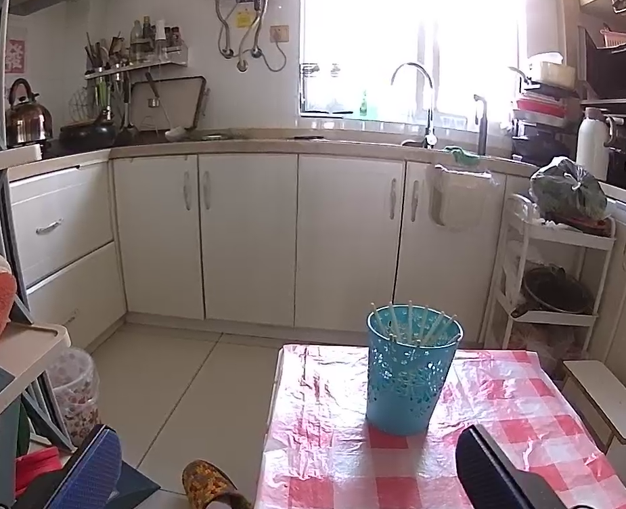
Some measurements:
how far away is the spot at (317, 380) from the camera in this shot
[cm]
69.3 centimeters.
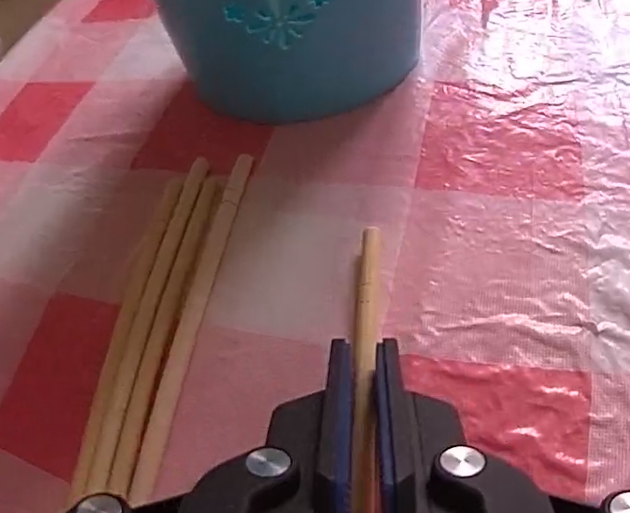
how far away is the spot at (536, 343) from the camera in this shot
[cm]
12.9 centimeters.
